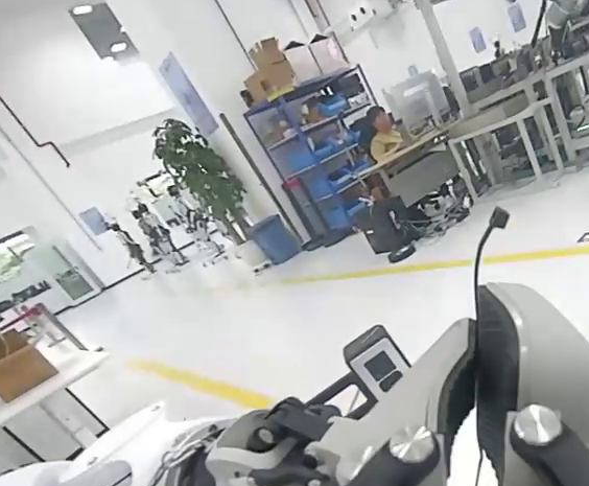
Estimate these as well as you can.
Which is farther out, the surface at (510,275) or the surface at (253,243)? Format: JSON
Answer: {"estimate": "surface at (253,243)"}
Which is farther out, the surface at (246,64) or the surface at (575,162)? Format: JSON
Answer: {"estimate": "surface at (246,64)"}
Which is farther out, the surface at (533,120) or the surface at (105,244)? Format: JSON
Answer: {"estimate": "surface at (105,244)"}
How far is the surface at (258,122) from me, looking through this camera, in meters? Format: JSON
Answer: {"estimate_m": 5.67}
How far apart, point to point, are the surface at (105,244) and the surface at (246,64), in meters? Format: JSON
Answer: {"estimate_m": 3.20}
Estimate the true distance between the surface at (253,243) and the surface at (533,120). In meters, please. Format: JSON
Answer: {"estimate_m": 3.60}
